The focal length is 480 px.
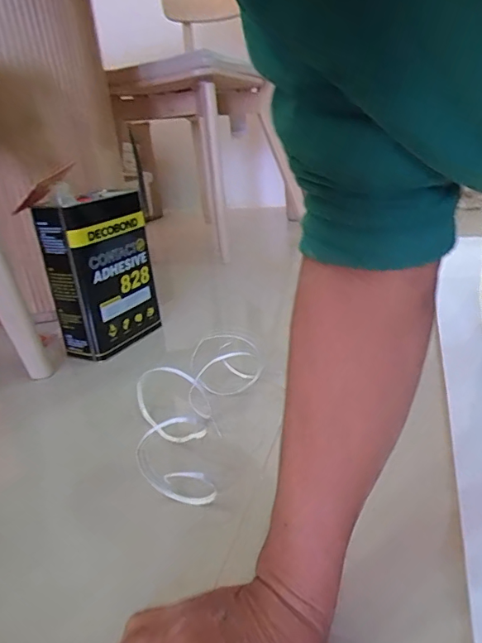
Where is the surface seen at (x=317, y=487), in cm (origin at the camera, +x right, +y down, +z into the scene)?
(4.6, 10.0, 28.7)

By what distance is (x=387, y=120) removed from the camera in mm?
192

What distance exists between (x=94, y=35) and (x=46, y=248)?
507 millimetres

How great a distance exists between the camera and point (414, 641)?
316mm

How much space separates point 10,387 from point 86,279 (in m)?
0.201

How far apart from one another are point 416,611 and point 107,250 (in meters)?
0.587

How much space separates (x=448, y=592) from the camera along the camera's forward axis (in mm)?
342

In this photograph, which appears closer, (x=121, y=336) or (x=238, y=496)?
(x=238, y=496)

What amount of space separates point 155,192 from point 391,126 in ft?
5.643

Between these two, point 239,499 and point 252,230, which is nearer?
point 239,499

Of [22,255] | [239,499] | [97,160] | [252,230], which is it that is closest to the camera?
[239,499]

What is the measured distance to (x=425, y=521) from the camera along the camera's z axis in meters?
0.408

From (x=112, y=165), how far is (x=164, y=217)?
892 mm

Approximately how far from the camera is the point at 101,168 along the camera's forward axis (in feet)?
3.080

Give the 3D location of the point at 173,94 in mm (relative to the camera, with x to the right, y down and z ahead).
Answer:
(-171, -570, 1200)

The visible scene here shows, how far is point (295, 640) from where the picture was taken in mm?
273

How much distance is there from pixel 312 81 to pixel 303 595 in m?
0.280

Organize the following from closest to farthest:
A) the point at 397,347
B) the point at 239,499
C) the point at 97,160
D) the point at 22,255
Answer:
the point at 397,347 → the point at 239,499 → the point at 22,255 → the point at 97,160

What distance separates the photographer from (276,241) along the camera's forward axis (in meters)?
1.997

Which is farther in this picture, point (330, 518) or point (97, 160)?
point (97, 160)

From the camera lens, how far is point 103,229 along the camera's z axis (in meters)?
0.701

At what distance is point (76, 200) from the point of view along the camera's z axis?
0.671 metres

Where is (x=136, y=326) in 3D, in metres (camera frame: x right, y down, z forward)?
(-0.174, 0.008, 0.793)
